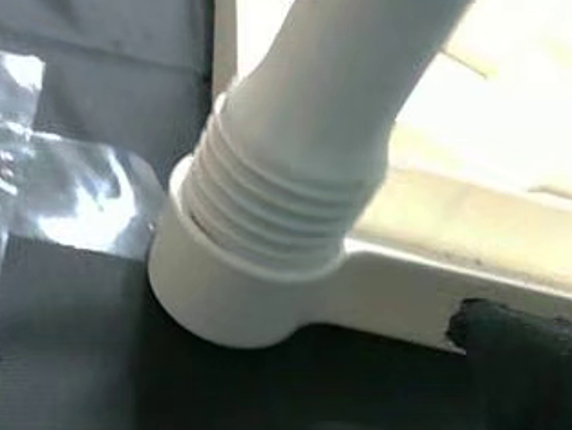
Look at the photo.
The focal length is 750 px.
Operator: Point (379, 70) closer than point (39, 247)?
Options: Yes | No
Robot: Yes
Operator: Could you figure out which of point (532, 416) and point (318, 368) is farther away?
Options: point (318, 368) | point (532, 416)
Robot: point (318, 368)
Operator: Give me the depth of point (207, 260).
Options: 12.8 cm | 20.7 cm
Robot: 20.7 cm
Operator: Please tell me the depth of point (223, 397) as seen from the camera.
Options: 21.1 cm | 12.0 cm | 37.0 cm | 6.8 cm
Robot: 21.1 cm
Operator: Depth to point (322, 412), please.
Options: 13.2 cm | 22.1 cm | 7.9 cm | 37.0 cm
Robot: 22.1 cm
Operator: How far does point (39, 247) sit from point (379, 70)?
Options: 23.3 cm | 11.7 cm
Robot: 11.7 cm
